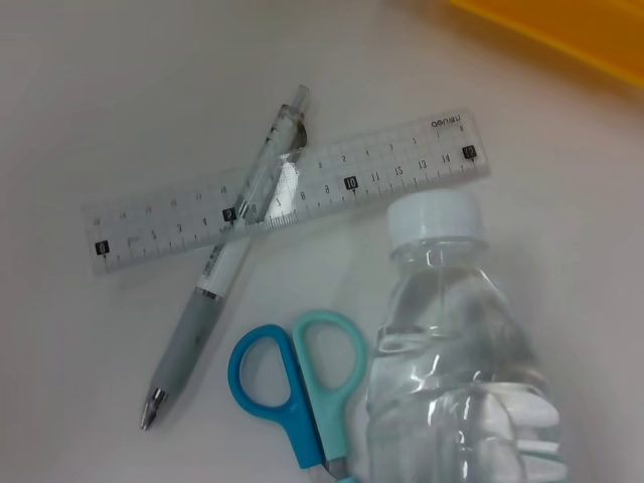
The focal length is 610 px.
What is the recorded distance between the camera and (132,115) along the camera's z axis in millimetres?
271

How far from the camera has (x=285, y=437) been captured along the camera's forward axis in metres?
0.230

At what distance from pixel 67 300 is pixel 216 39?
13.1 cm

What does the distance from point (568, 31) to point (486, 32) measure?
51 millimetres

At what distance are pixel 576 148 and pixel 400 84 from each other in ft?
0.250

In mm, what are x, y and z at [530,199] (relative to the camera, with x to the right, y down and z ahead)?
(80, -17, 243)

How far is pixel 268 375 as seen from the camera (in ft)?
0.777

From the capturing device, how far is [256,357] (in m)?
0.239

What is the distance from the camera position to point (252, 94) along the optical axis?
26.8cm

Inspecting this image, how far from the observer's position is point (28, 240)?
26.1 cm

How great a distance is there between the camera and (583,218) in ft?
0.786

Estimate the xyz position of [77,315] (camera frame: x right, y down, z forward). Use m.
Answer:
(-0.102, 0.030, 0.250)

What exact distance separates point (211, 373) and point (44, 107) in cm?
14.4

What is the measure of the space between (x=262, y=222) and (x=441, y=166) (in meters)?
0.075

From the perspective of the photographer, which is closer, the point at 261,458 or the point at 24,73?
the point at 261,458

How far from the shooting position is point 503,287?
9.24 inches

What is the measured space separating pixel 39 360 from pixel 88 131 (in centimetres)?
10.0

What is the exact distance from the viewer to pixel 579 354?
8.93 inches

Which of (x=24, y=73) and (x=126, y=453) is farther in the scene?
(x=24, y=73)

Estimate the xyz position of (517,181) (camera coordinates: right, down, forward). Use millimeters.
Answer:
(76, -25, 246)
